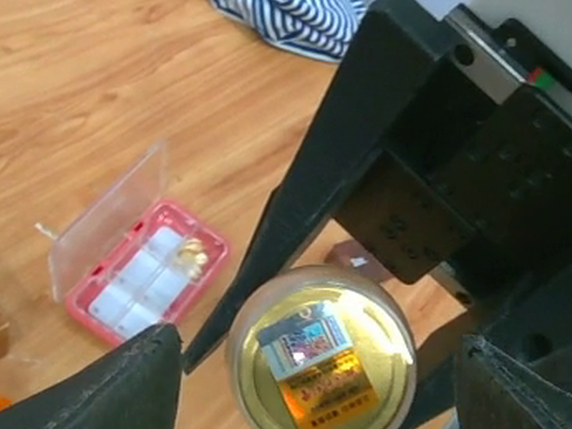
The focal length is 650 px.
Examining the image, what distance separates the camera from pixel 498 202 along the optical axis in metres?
0.18

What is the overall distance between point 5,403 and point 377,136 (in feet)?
0.98

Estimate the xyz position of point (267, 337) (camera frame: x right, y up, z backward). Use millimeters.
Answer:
(-4, -26, -137)

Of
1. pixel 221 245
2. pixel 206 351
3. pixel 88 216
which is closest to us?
pixel 206 351

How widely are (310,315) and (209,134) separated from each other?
0.42m

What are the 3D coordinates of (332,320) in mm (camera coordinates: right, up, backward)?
(10, -23, -138)

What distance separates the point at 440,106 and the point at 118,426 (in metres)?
0.12

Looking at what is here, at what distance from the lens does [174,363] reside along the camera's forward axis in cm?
14.5

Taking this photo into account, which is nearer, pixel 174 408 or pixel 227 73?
pixel 174 408

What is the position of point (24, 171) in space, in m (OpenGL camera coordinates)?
(-0.185, 0.030, -0.467)

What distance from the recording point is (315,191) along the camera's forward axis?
0.18 meters

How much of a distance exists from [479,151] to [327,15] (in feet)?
1.55

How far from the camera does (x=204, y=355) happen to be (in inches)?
7.59

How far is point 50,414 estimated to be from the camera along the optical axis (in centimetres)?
9.3

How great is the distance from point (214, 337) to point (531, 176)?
0.10 meters

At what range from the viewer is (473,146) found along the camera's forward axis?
6.79 inches

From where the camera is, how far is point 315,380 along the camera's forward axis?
0.444ft

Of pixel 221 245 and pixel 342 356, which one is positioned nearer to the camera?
pixel 342 356

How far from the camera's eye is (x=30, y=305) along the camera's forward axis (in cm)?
41.8

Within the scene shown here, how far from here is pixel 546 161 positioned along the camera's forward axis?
0.529ft

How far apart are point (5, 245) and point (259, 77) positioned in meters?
0.27

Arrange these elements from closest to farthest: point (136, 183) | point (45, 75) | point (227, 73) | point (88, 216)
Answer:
point (88, 216) < point (136, 183) < point (45, 75) < point (227, 73)

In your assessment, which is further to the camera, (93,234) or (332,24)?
(332,24)
